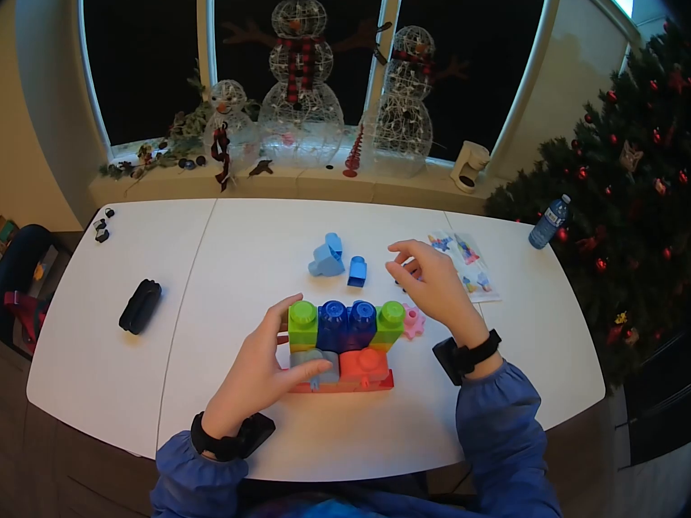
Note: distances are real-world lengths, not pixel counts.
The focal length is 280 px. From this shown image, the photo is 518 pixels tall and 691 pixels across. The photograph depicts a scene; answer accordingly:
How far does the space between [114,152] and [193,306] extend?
5.292 feet

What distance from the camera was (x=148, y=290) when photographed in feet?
1.38

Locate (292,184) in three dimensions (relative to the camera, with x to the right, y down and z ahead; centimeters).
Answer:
(-25.3, -36.2, 129.9)

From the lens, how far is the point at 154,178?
1.14m

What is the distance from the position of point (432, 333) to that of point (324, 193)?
1.01 meters

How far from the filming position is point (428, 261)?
33.5 centimetres

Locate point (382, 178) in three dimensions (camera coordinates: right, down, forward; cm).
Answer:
(19.1, -41.0, 138.0)

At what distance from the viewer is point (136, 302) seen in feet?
1.31

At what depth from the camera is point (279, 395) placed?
0.27 metres

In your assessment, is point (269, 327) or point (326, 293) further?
point (326, 293)

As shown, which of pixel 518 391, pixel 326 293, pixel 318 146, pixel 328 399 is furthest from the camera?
pixel 318 146

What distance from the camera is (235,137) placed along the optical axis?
120.1 centimetres

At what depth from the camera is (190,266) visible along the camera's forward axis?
1.635 ft

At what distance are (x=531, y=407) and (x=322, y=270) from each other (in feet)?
1.35

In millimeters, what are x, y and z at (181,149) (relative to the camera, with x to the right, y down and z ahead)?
(-922, -632, 1297)

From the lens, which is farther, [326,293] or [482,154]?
[482,154]

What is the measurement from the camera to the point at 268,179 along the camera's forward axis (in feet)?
4.22

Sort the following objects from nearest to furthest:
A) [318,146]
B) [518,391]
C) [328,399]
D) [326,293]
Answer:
1. [518,391]
2. [328,399]
3. [326,293]
4. [318,146]

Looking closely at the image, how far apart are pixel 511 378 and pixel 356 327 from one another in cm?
21.0

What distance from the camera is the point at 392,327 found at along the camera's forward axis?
11.79 inches

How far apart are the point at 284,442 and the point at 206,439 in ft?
0.51

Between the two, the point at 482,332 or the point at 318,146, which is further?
the point at 318,146

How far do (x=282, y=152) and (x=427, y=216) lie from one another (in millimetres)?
916
